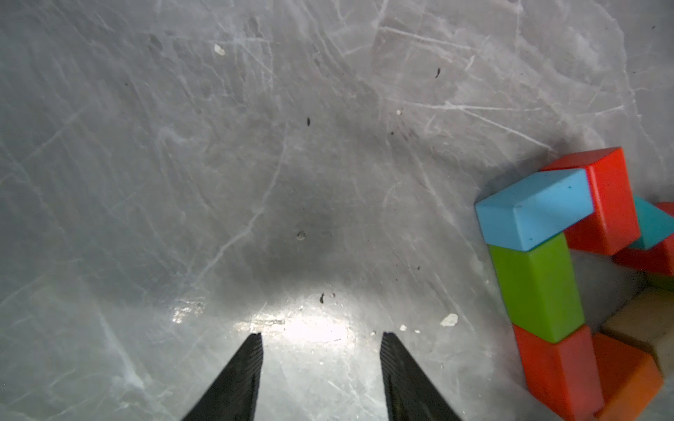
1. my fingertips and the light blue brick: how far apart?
That's about 14.0 cm.
